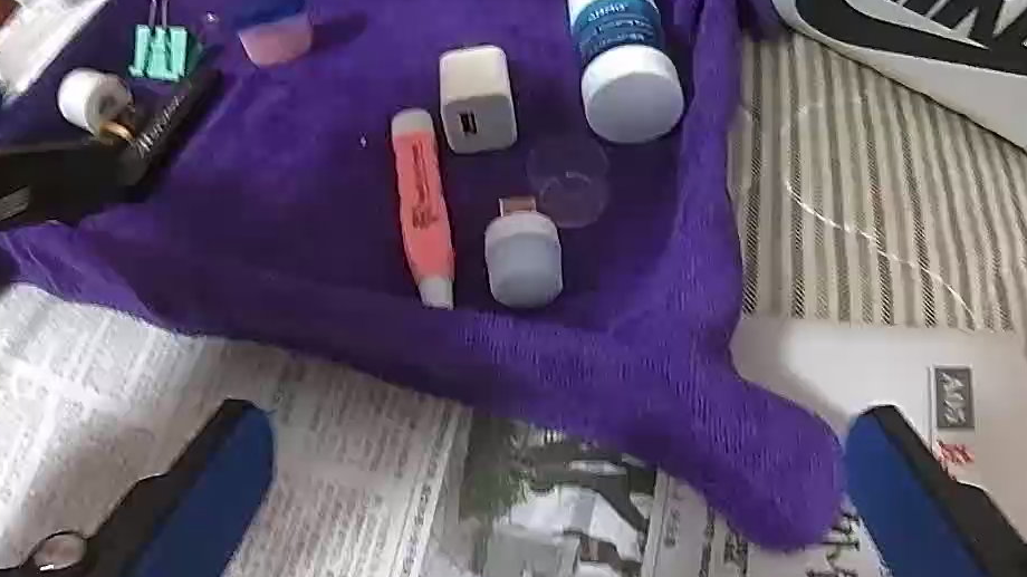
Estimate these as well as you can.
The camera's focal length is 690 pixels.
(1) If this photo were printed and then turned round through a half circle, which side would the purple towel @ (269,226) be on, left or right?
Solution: Right
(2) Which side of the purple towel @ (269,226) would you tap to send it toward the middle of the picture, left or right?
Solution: Left
